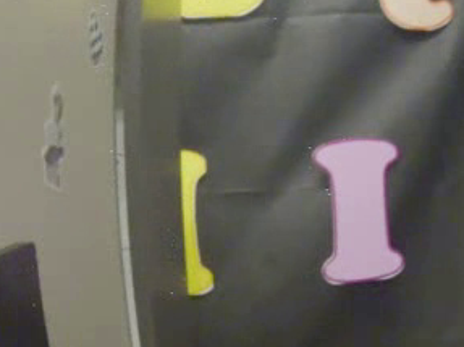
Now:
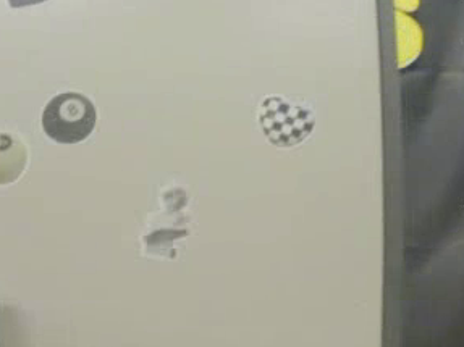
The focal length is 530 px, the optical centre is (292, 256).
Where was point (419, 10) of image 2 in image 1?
out of view
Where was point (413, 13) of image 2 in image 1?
out of view
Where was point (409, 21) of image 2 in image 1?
out of view
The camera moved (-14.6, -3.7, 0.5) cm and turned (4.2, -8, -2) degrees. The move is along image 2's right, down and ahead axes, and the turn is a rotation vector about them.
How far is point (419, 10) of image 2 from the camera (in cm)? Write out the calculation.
Match in image 1: out of view, so can't triangulate
Depth ≈ 86.9 cm
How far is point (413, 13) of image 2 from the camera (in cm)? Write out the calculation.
Match in image 1: out of view, so can't triangulate
Depth ≈ 87.1 cm
